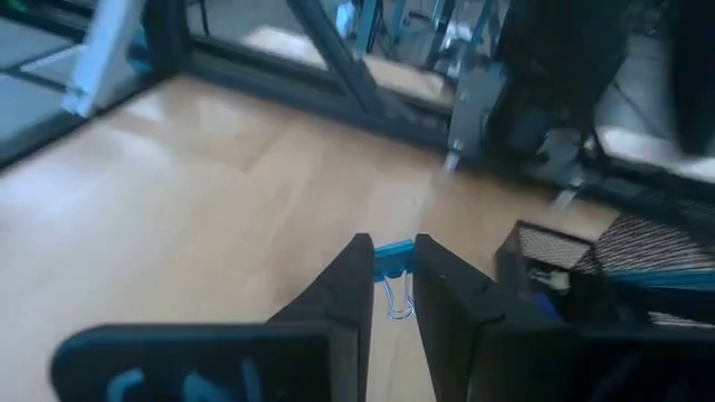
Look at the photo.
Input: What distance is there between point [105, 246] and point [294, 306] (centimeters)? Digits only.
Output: 20.3
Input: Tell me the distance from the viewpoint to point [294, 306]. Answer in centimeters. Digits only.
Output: 6.4
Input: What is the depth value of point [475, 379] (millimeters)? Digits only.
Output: 63
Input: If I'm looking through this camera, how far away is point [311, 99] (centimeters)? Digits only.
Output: 35.2
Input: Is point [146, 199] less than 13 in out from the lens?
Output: Yes.
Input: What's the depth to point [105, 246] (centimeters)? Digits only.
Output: 21.3
